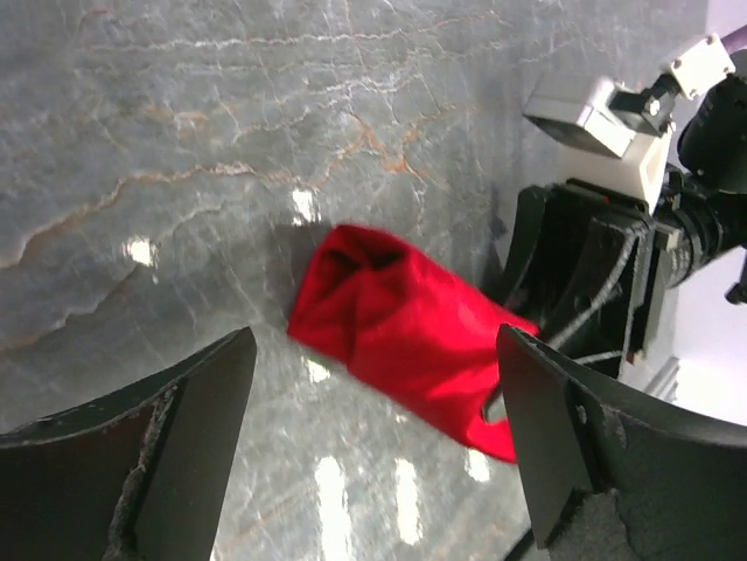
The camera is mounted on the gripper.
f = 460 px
Moving forward 3 centimeters along where it's aimed, does the hand stay short of the red cloth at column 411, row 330?
No.
Does the red cloth lie left or right of the jaws? Tell me briefly.
Right!
